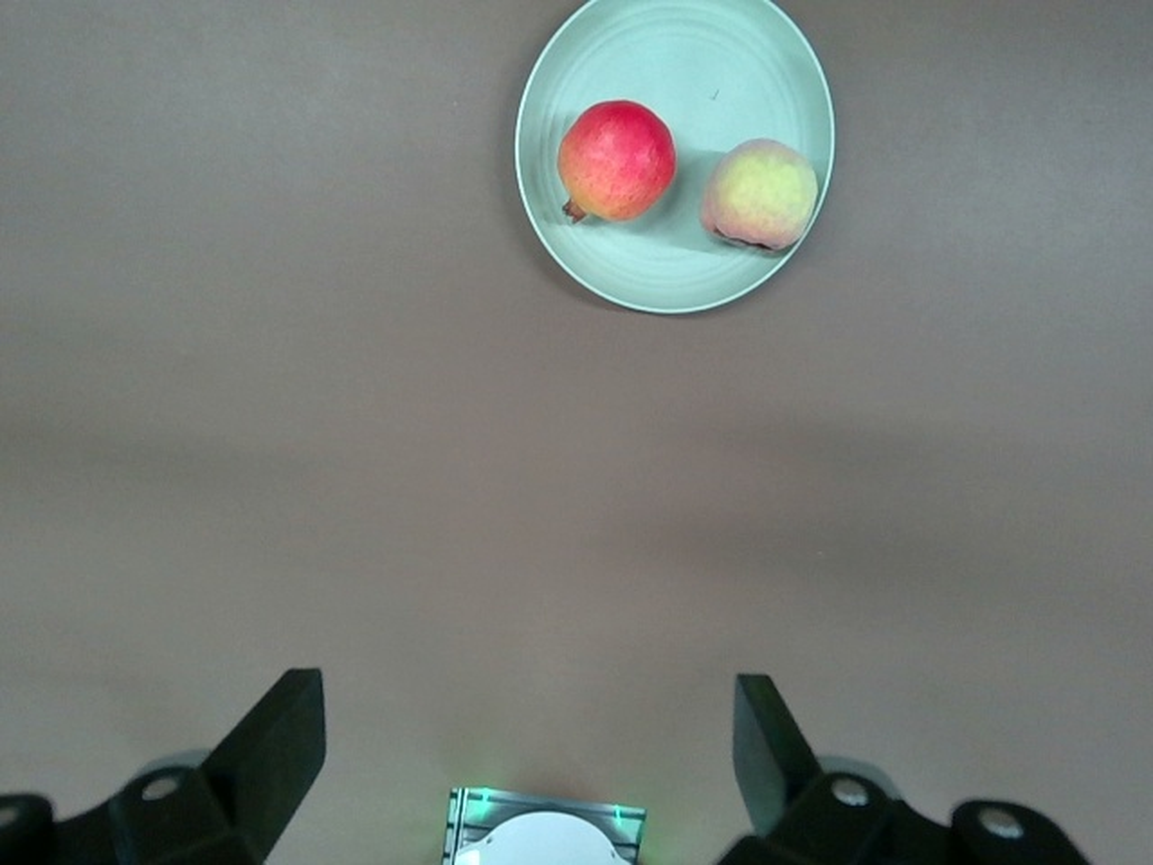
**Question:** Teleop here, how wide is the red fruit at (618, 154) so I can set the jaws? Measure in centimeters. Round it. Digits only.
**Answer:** 8

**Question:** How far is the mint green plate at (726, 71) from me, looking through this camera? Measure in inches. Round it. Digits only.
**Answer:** 19

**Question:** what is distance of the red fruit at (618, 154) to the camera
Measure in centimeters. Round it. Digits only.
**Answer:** 45

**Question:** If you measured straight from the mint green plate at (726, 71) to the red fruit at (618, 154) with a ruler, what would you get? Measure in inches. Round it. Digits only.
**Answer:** 5

